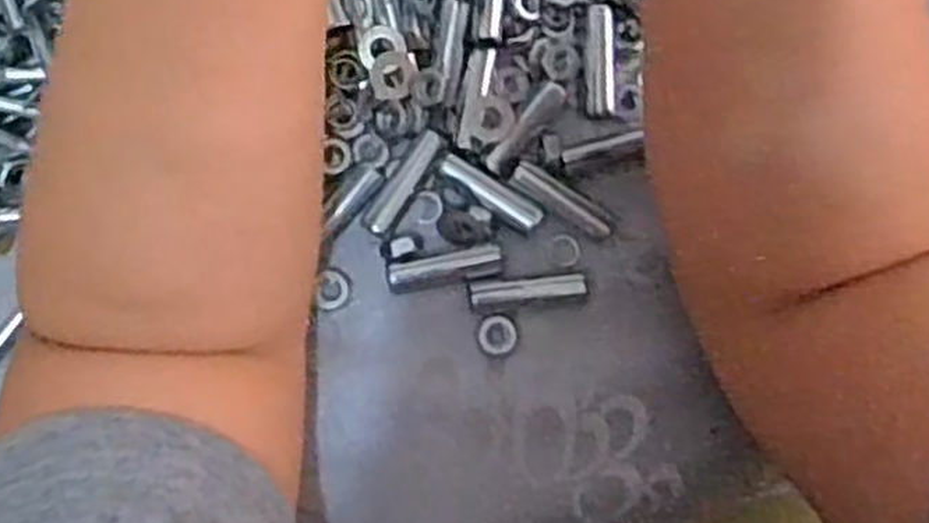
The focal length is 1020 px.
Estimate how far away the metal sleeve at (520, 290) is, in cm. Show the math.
Endpoints: (468, 296), (587, 285)
Physical size ≈ 4.0 cm
Size in the image = √((587 − 468)² + (296 − 285)²) = 120 px
Distance = focal length × physical size / size in the image = 1020 × 4.0 / 120 = 34.0 cm
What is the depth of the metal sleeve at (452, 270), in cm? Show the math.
Endpoints: (387, 281), (503, 256)
Physical size ≈ 4.0 cm
Size in the image = √((503 − 387)² + (281 − 256)²) = 119 px
Distance = focal length × physical size / size in the image = 1020 × 4.0 / 119 = 34.3 cm
